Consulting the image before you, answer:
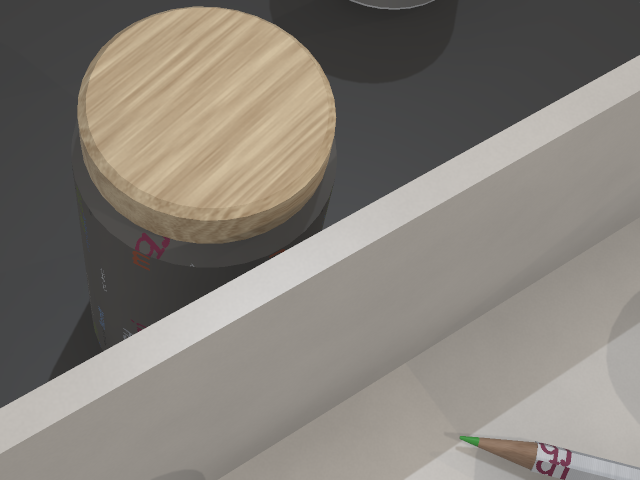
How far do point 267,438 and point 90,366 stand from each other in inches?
4.57

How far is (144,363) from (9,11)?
227mm

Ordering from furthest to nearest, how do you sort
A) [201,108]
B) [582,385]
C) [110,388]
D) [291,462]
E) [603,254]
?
[603,254], [582,385], [291,462], [201,108], [110,388]

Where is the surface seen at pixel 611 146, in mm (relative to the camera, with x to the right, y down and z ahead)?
(77, -25, 306)

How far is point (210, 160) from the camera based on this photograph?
0.853 ft

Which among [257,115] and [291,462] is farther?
[291,462]

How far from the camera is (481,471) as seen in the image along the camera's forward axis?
353 mm

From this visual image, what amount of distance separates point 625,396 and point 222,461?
13.3cm

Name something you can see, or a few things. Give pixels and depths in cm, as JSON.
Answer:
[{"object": "jar", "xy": [195, 160], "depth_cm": 26.0}]

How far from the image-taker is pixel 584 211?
1.138 ft

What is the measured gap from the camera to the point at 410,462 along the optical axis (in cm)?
35.1

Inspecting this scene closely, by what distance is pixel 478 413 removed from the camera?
36.2cm

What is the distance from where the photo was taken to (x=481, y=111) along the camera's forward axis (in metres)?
0.421

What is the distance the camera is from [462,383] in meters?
0.366

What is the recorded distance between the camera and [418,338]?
1.150 feet

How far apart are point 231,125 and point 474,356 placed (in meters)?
0.142

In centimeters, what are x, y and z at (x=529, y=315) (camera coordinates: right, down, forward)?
(6.9, 2.5, 38.0)
